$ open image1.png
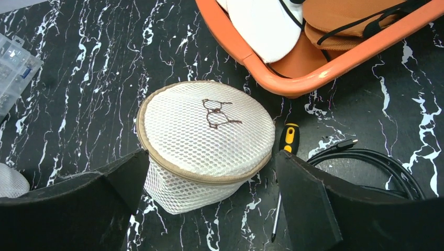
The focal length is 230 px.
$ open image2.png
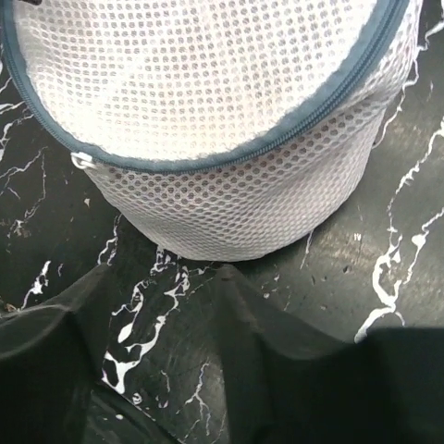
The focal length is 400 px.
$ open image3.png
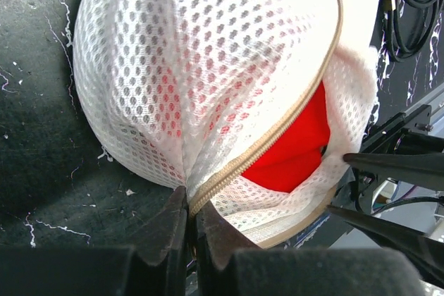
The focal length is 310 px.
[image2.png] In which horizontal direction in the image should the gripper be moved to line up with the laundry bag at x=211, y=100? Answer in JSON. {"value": "right"}
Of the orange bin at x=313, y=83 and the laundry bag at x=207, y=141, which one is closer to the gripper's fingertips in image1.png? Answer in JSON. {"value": "laundry bag"}
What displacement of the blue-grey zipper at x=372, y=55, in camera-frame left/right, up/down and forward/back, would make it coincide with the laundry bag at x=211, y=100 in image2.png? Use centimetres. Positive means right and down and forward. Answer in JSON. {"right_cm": -5.0, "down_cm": 0.7, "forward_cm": 2.6}
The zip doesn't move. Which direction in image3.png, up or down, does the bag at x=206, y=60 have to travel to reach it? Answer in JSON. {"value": "down"}
